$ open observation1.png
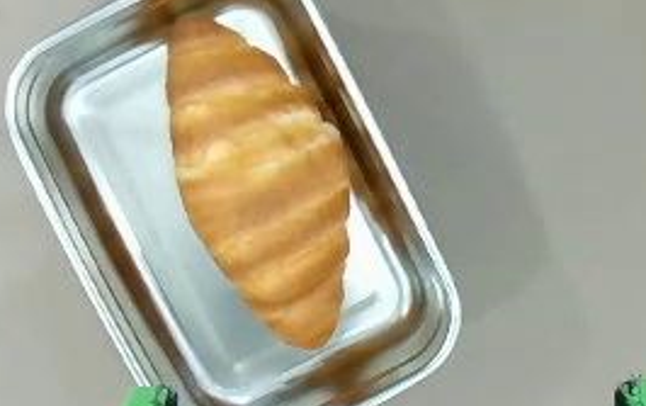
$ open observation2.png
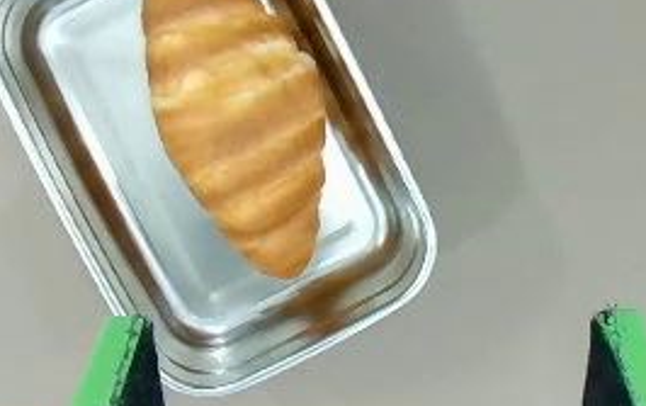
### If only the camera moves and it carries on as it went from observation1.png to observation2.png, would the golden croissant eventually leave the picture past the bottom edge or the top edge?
The top edge

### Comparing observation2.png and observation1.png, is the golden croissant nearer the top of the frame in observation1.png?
No

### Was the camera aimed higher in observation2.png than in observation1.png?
No

